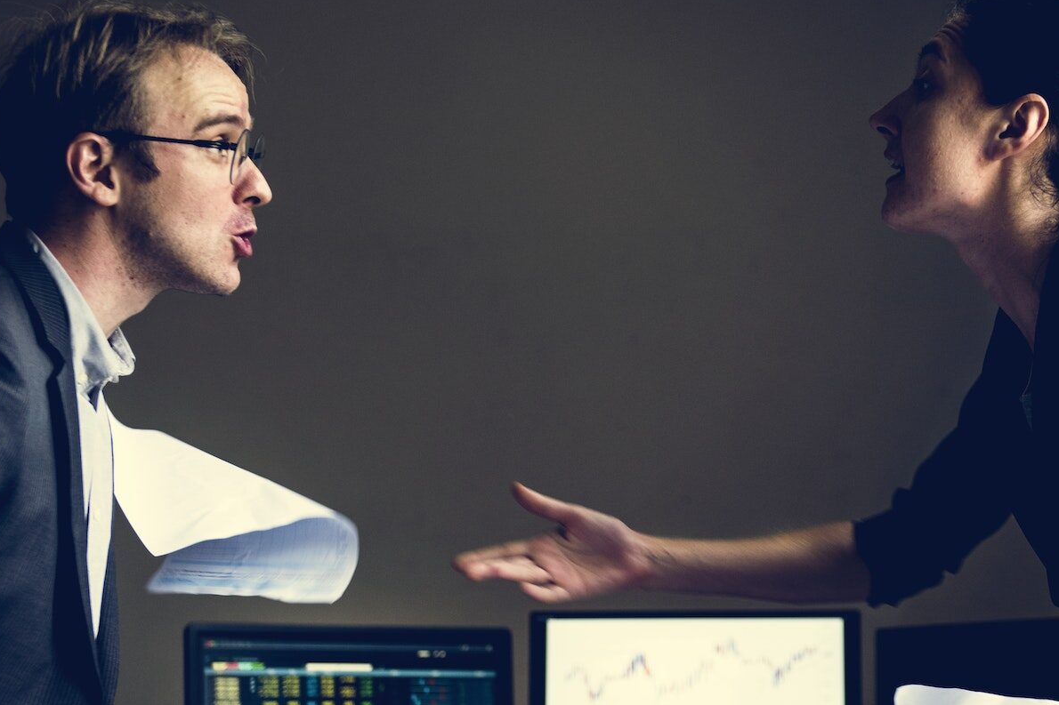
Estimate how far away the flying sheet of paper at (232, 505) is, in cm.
119.3
